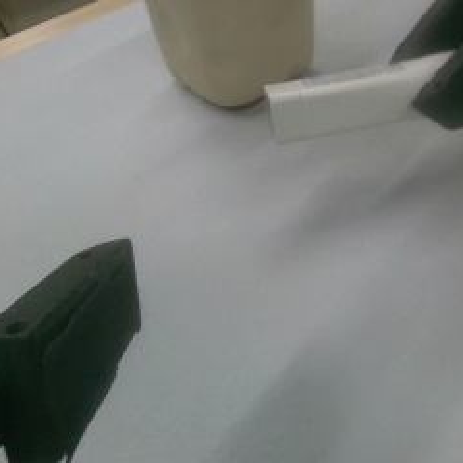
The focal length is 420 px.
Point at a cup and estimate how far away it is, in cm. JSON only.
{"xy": [232, 45], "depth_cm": 22.4}
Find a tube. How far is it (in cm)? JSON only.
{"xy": [354, 93], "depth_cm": 15.5}
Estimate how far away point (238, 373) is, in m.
0.154
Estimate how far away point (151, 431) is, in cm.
14.4
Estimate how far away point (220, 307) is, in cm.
17.3
